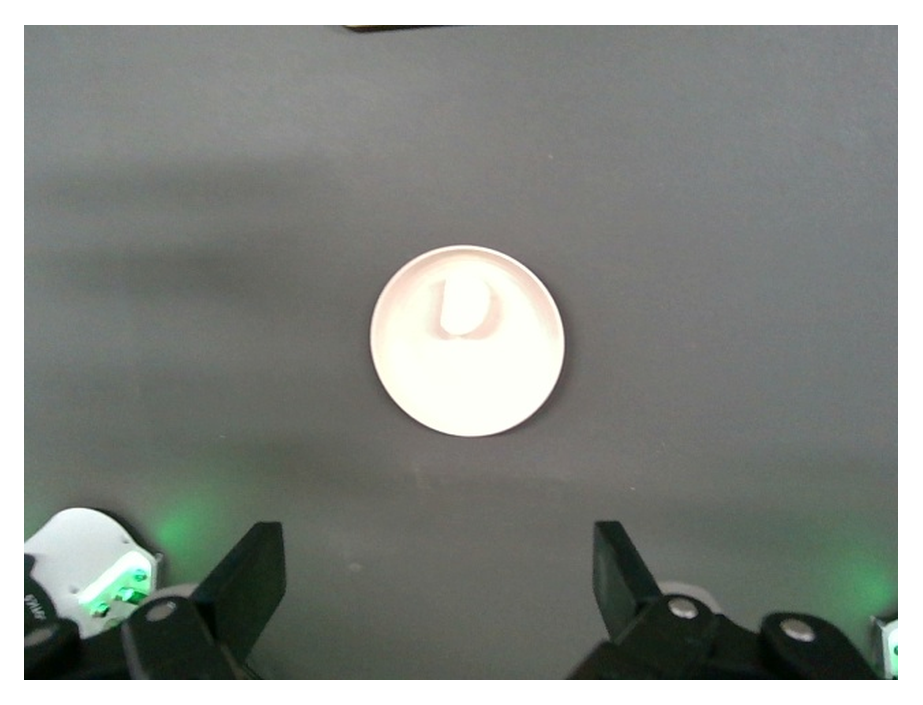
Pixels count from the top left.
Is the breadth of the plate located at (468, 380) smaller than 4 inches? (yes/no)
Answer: No.
